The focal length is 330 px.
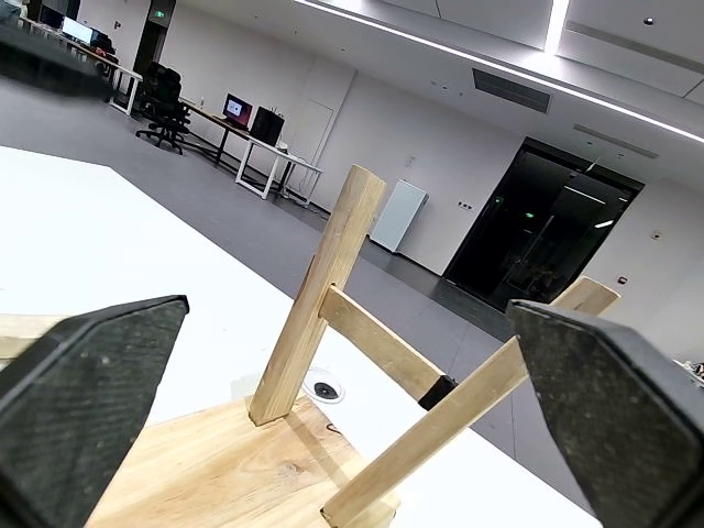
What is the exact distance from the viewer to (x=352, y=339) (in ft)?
0.81

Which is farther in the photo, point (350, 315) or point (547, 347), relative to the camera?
point (350, 315)

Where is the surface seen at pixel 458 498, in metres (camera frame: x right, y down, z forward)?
(0.104, 0.209, 0.323)

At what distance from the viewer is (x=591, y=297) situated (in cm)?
16.4

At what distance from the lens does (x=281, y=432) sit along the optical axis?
0.872 feet

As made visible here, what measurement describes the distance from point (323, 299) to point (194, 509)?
15.3 cm

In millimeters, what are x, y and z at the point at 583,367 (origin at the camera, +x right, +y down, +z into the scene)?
(45, 16, 65)

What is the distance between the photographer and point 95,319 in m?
0.06

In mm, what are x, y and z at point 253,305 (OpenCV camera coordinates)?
(-139, 32, 474)

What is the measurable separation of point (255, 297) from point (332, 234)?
0.28m

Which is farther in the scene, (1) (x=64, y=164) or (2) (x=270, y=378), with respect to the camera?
(1) (x=64, y=164)

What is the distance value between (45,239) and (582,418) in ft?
1.71

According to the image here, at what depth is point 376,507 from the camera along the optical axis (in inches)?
9.72

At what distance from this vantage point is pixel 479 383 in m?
0.18

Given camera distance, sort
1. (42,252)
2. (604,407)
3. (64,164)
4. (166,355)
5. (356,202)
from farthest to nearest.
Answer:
(64,164) → (42,252) → (356,202) → (166,355) → (604,407)

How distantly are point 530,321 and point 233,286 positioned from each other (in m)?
0.47

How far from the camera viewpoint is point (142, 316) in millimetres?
74

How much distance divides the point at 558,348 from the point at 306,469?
227 mm

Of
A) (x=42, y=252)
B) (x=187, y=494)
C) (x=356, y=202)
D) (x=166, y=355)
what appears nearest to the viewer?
(x=166, y=355)

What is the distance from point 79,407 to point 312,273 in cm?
20.5

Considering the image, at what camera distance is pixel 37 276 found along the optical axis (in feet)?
1.08

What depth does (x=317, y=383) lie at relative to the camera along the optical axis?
38.5 centimetres
